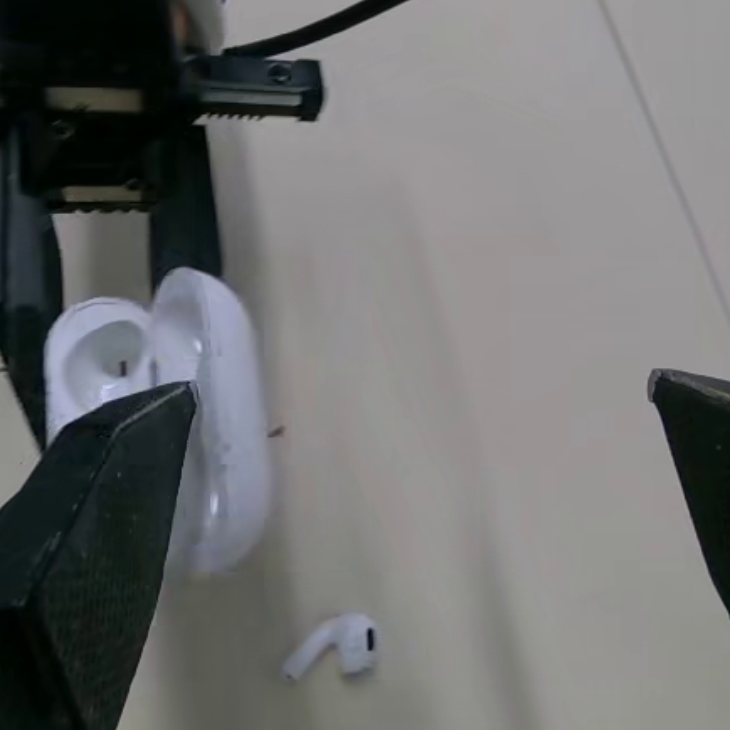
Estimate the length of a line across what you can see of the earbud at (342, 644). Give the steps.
Real span: about 2.5 cm
Edges: (299, 646), (378, 644)
Span in pixels = sqrt((378 - 299)^2 + (646 - 644)^2) = 79 px
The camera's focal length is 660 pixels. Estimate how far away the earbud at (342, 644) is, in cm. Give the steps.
Depth = focal length * real span / span in pixels = 660 * 2.5 / 79 = 20.9 cm
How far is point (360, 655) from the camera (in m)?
0.208
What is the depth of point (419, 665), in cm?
21.3
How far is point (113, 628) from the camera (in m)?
0.070
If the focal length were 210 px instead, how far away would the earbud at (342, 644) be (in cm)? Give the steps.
Depth = focal length * real span / span in pixels = 210 * 2.5 / 79 = 6.6 cm
